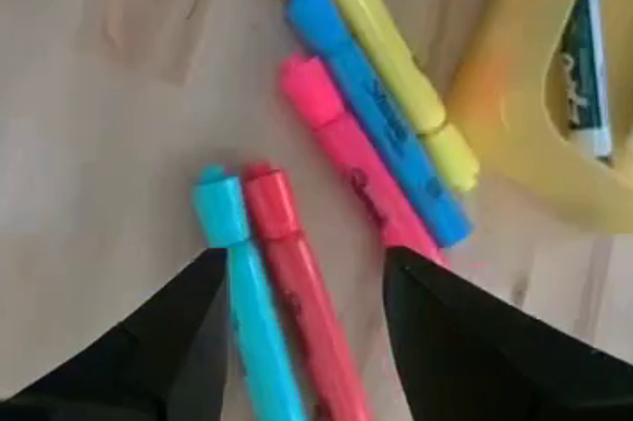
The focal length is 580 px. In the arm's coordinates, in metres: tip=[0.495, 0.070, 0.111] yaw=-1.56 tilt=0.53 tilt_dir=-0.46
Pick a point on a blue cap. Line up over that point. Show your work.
Blue cap: at (220, 204)
Spot straight below the gripper: (210, 261)
Error right in the image ≈ 0.001 m
Error up in the image ≈ 0.021 m
Image right, in the arm's axes = (cos(yaw), sin(yaw)) = (cos(-1.56), sin(-1.56)) = (0.011, -1.000)
Image up, in the arm's axes = (-sin(yaw), cos(yaw)) = (1.000, 0.011)
Move = error right × image right + error up × image up = 0.001 × (0.011, -1.000) + 0.021 × (1.000, 0.011) = (0.021, -0.001) m
Target = tip + move = (0.495, 0.070) + (0.021, -0.001) = (0.516, 0.069) m
Distance to move = √(0.021² + (-0.001)²) = 0.021 m
Lined up already (within 0.02 m)? 0.021 ≥ 0.02, so no
